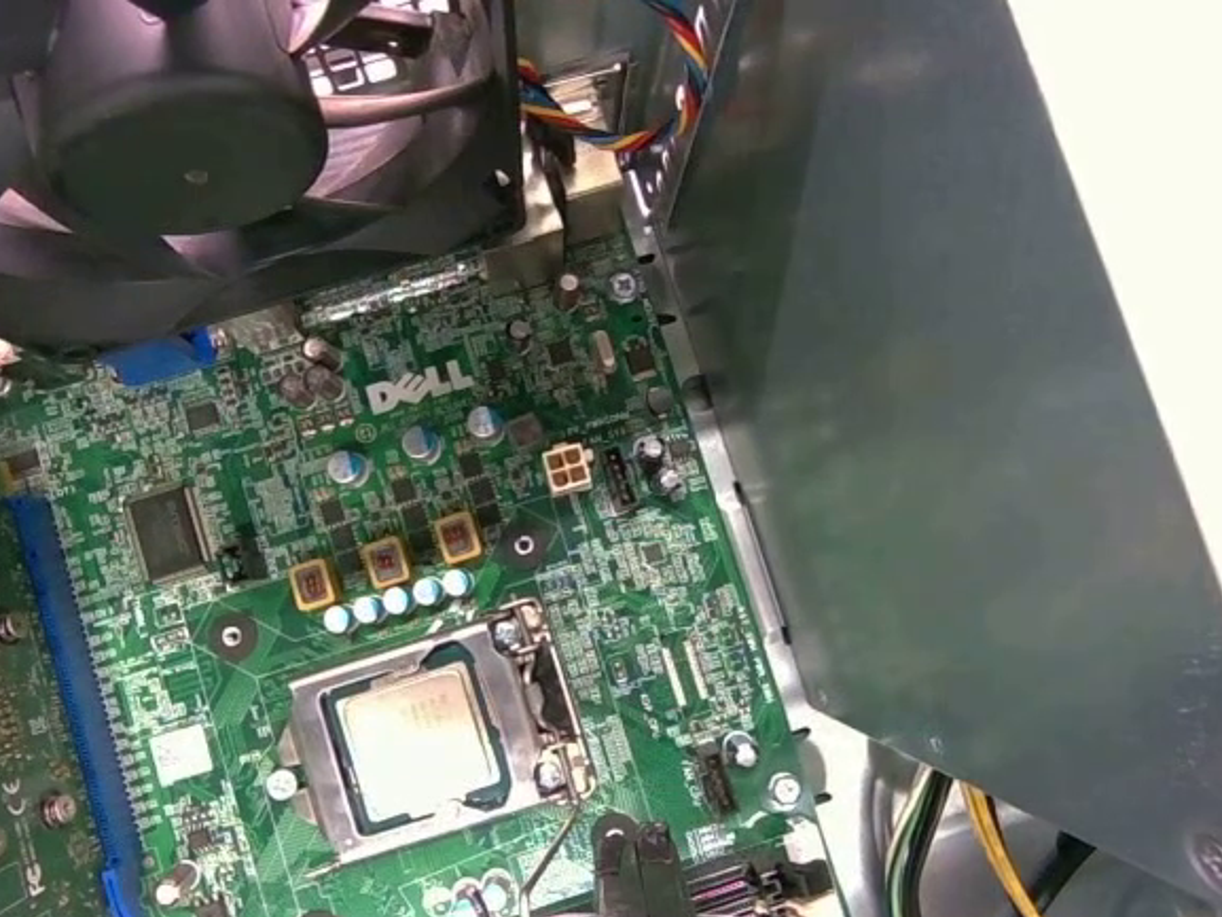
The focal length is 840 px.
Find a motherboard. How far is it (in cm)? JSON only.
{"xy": [390, 591], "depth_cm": 19.9}
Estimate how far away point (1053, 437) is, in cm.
8.6
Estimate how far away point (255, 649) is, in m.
0.204
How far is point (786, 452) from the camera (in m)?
0.176
